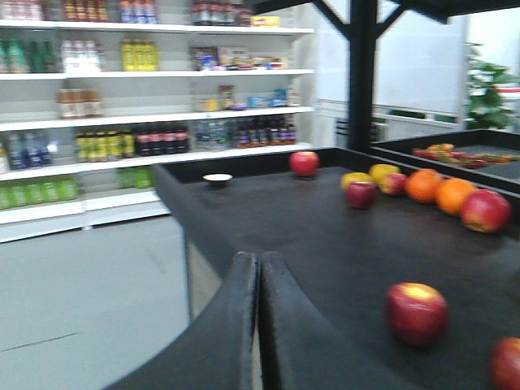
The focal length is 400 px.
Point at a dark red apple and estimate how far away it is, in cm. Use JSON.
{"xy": [392, 183], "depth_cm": 116.4}
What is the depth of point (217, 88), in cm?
328.1
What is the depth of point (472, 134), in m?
1.852
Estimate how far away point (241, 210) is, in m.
1.068
